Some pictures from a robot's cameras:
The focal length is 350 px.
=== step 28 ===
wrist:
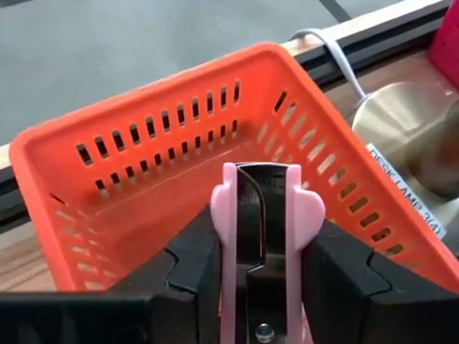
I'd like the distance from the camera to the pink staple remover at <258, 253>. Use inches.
3.2
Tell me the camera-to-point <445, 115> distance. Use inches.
6.1
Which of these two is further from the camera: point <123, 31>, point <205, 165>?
point <123, 31>
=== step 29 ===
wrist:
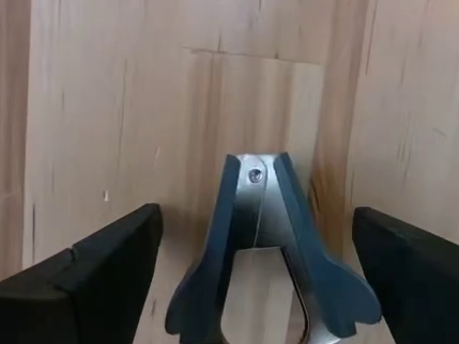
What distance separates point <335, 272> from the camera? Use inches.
3.3
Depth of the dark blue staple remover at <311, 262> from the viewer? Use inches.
3.4
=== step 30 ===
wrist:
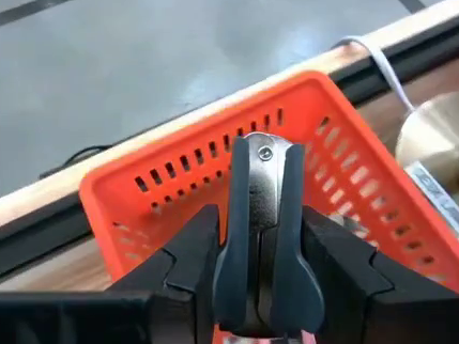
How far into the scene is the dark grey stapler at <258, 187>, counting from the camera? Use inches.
3.4
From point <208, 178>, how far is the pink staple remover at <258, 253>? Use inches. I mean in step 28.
3.8
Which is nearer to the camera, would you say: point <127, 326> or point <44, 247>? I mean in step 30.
point <127, 326>
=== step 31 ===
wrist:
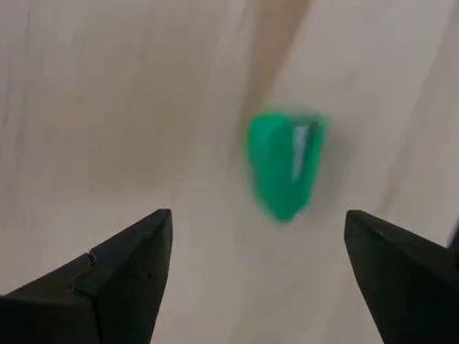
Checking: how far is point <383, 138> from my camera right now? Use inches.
6.0
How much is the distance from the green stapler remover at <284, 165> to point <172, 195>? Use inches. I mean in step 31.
1.7
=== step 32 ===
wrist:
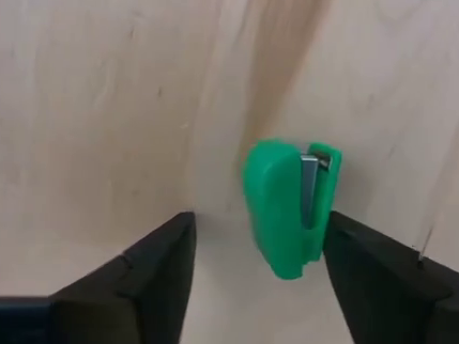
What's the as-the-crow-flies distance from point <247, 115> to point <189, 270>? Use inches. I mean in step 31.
2.7
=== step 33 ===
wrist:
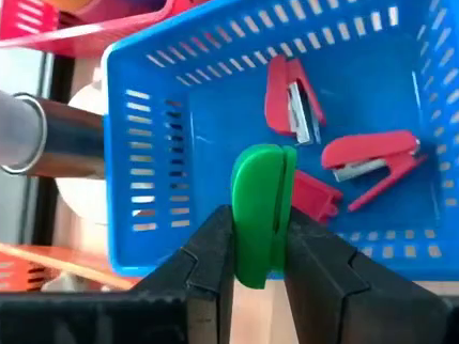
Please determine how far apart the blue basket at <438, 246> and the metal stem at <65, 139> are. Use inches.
6.4
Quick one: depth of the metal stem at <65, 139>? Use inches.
6.6
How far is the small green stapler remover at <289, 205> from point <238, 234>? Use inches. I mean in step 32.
0.9
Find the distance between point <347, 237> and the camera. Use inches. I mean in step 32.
3.3
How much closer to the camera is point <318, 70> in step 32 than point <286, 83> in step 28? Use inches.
2.0
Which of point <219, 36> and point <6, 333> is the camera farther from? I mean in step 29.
point <219, 36>
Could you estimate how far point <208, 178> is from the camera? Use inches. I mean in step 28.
6.8
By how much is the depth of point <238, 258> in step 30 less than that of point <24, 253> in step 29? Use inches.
0.8
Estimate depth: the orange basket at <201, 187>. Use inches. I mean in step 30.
7.0
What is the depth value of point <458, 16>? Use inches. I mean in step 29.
3.9
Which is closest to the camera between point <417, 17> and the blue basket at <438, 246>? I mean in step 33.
blue basket at <438, 246>
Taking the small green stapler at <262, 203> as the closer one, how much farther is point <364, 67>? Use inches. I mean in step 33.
2.9
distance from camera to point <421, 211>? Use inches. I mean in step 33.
5.8
